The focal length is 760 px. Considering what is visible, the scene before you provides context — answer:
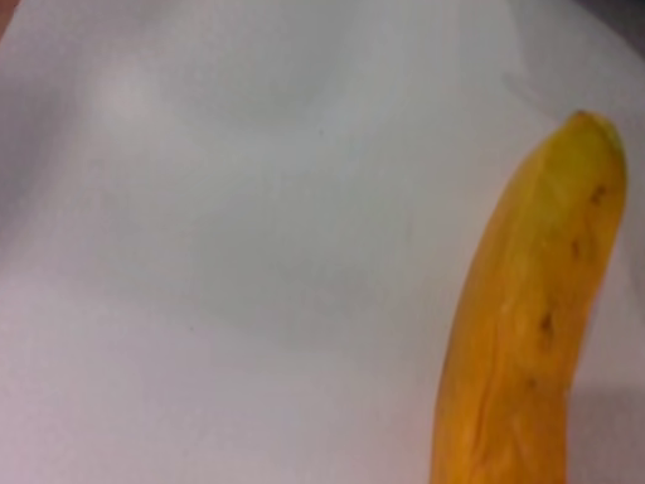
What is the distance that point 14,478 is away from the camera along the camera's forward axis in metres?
0.259

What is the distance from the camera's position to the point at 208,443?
26.6 centimetres

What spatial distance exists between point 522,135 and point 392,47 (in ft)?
0.208

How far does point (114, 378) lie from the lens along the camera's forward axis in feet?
0.883

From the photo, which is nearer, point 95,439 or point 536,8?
point 95,439

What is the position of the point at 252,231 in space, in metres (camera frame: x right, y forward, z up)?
(-0.026, 0.286, 0.004)

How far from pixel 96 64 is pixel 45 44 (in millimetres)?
20

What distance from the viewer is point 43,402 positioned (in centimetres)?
26.6

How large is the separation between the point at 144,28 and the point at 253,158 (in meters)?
0.069

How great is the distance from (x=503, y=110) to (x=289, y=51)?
8.9 cm

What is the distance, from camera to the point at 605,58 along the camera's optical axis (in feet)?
1.033

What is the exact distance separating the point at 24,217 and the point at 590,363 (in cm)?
21.3

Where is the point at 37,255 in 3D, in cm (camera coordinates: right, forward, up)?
(-10.2, 27.8, -0.5)

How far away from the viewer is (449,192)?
29.5cm

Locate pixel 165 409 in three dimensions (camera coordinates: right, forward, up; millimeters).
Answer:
(-54, 268, -58)

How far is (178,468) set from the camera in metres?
0.263

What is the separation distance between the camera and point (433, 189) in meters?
0.294

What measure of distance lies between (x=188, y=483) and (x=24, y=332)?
3.05 inches

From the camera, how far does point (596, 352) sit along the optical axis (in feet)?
0.930
